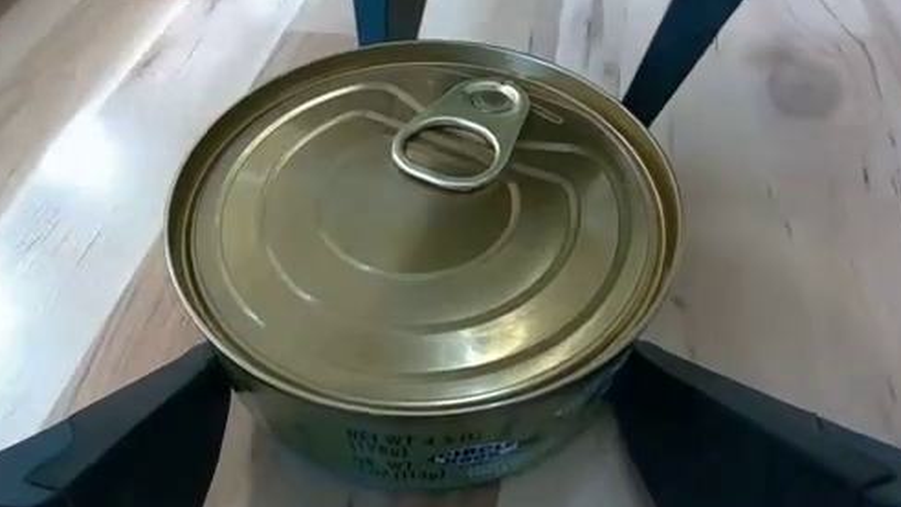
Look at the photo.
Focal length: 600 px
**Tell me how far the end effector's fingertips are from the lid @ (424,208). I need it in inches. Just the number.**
1.3

